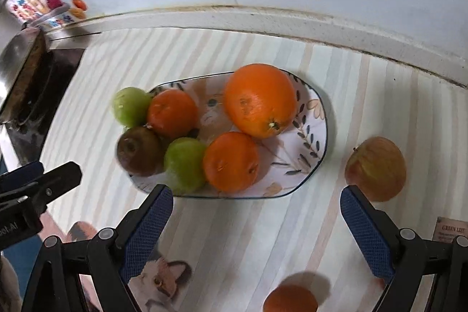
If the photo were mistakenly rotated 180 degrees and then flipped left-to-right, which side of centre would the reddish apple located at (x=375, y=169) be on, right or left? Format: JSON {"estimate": "right"}
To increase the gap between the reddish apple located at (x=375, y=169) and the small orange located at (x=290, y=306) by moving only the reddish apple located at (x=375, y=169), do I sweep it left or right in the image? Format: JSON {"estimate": "right"}
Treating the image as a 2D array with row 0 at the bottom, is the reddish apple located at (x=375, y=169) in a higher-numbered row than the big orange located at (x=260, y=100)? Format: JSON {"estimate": "no"}
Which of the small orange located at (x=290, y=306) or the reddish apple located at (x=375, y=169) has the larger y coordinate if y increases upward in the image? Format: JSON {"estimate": "the reddish apple"}
